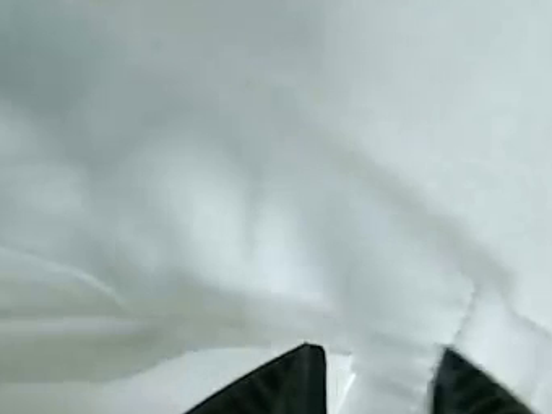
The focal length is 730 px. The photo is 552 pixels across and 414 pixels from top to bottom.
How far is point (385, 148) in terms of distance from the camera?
7.15 inches

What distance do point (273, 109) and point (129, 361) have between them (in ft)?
0.242

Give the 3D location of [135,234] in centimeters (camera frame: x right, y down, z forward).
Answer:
(-3.4, 0.7, 18.7)

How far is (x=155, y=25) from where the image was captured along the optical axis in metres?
0.182

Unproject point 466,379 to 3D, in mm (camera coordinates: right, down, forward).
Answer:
(32, 29, 120)

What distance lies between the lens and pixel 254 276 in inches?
7.36

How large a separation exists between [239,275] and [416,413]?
60mm

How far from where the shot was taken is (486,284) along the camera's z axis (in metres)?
0.184

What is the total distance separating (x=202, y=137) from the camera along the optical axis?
0.603 ft

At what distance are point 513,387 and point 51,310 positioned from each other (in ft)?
0.396

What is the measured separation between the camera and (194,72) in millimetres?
182

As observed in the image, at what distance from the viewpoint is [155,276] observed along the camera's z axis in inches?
7.41

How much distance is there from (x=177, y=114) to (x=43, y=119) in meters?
0.032

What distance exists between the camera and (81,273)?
189mm

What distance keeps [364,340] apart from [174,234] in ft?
0.181

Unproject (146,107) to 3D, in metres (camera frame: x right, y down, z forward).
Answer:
(-0.031, -0.023, 0.184)

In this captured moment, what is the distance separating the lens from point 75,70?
0.184m

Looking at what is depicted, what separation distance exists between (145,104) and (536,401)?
126 millimetres
